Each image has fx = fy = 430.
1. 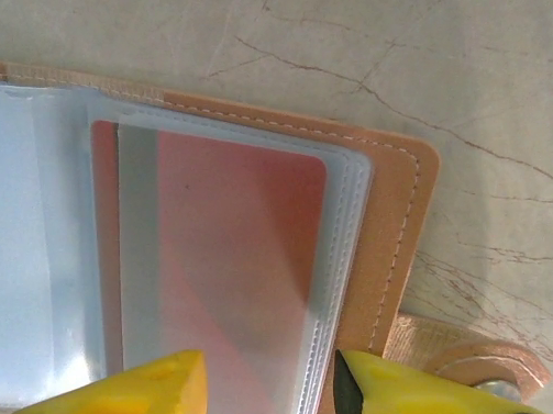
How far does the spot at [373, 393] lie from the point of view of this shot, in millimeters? 70
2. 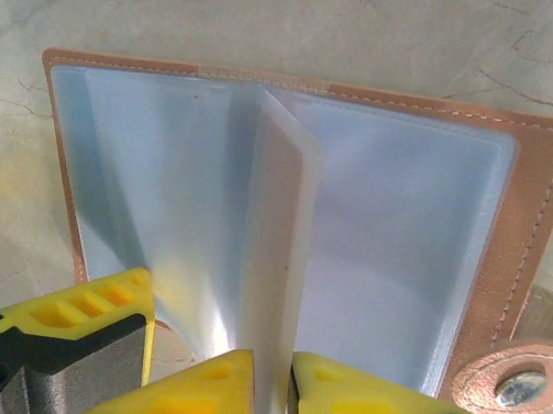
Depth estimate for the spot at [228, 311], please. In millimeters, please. 139
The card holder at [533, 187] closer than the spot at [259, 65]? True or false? True
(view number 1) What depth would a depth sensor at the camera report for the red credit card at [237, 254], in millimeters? 98
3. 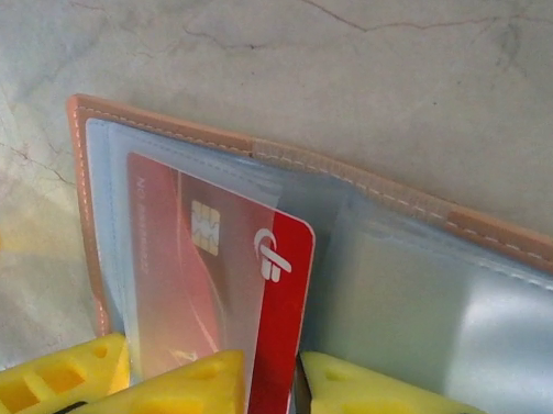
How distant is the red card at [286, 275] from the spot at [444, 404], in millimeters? 34
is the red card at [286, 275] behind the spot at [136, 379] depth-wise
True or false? False
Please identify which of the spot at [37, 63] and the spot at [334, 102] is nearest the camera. spot at [334, 102]
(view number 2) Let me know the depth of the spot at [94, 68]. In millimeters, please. 148
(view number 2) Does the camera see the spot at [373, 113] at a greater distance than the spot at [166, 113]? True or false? False
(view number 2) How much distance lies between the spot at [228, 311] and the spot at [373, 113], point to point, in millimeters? 75
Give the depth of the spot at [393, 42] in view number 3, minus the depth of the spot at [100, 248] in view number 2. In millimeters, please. -90
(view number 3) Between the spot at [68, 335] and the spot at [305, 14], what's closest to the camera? spot at [305, 14]
